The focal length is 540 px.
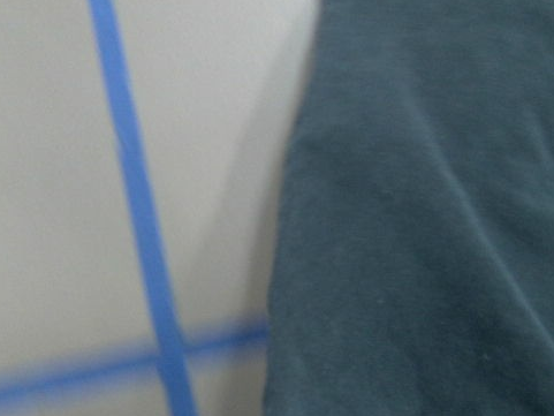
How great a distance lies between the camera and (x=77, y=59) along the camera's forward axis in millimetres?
218

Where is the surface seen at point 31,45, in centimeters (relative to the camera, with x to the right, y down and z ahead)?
(-10.0, -6.6, 21.7)

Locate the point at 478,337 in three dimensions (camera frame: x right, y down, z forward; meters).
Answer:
(0.072, 0.046, 0.193)

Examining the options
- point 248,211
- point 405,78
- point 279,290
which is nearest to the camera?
point 279,290

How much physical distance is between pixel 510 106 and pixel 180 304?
0.529 feet

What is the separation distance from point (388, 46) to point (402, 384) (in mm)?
140

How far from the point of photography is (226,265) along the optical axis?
0.20 meters

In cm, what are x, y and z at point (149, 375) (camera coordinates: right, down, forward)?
(-4.6, 6.0, 18.8)

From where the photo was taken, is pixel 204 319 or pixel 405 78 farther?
pixel 405 78

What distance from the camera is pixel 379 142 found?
0.21 metres

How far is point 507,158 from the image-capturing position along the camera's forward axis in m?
0.23

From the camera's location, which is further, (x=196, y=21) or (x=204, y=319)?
(x=196, y=21)

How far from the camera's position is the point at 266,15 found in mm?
234

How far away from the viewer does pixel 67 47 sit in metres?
0.22

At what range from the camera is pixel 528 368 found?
0.621 feet

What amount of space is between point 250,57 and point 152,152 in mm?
58

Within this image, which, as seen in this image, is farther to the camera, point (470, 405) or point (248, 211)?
point (248, 211)

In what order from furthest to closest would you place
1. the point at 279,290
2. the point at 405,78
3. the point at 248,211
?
the point at 405,78 > the point at 248,211 > the point at 279,290

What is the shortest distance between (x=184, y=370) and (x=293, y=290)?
1.95 inches

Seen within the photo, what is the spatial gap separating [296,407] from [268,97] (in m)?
0.12

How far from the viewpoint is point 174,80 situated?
0.22 meters

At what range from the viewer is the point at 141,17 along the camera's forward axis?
8.92 inches

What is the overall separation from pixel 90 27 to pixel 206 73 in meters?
0.05
